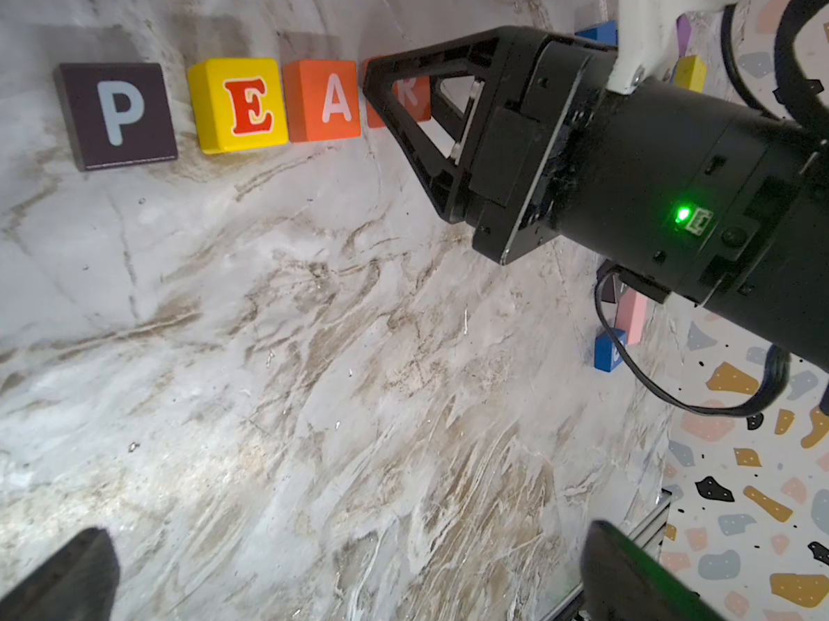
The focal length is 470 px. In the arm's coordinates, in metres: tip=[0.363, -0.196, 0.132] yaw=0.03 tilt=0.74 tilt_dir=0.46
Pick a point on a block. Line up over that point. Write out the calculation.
Block: at (233, 85)
Spot straight below the gripper: (156, 377)
Offset right in the image: about 0.026 m
Offset up in the image: about 0.101 m
Image right, in the arm's axes = (cos(yaw), sin(yaw)) = (cos(0.03), sin(0.03)) = (1.000, 0.030)
Image up, in the arm's axes = (-sin(yaw), cos(yaw)) = (-0.030, 1.000)
Move = offset right * image right + offset up * image up = 0.026 * (1.000, 0.030) + 0.101 * (-0.030, 1.000) = (0.023, 0.102) m
Target = tip + move = (0.363, -0.196) + (0.023, 0.102) = (0.386, -0.094) m
Length of the move = sqrt(0.023^2 + 0.102^2) = 0.105 m
Lined up before moving (within 0.02 m)? 0.105 >= 0.02, so no
